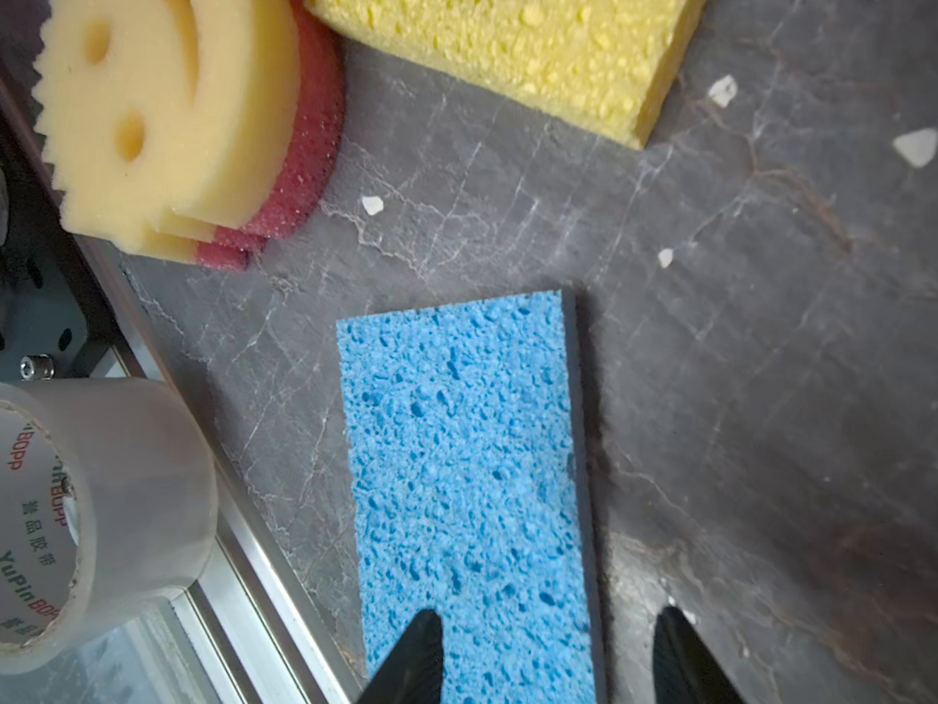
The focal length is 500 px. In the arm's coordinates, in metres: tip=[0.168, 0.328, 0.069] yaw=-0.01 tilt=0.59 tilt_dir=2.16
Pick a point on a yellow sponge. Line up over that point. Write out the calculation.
Yellow sponge: pixel (560, 18)
Going straight down, the gripper lands at: (603, 551)
Error right in the picture: about -0.009 m
Error up in the picture: about 0.137 m
Picture right, in the arm's axes = (cos(yaw), sin(yaw)) = (cos(-0.01), sin(-0.01)) = (1.000, -0.010)
Picture up, in the arm's axes = (-sin(yaw), cos(yaw)) = (0.010, 1.000)
Move = error right * picture right + error up * picture up = -0.009 * (1.000, -0.010) + 0.137 * (0.010, 1.000) = (-0.008, 0.137) m
New position = tip + move = (0.168, 0.328) + (-0.008, 0.137) = (0.160, 0.465) m
Length of the move = sqrt((-0.008)^2 + 0.137^2) = 0.137 m
Lined up to begin with (within 0.02 m)? 0.137 >= 0.02, so no
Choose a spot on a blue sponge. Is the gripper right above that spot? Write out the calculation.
Blue sponge: pixel (457, 378)
Going straight down, the gripper lands at: (603, 551)
Error right in the picture: about -0.042 m
Error up in the picture: about 0.046 m
Picture right, in the arm's axes = (cos(yaw), sin(yaw)) = (cos(-0.01), sin(-0.01)) = (1.000, -0.010)
Picture up, in the arm's axes = (-sin(yaw), cos(yaw)) = (0.010, 1.000)
Move = error right * picture right + error up * picture up = -0.042 * (1.000, -0.010) + 0.046 * (0.010, 1.000) = (-0.042, 0.046) m
New position = tip + move = (0.168, 0.328) + (-0.042, 0.046) = (0.126, 0.374) m
Length of the move = sqrt((-0.042)^2 + 0.046^2) = 0.062 m
Lined up (within 0.02 m)? 0.062 >= 0.02, so no
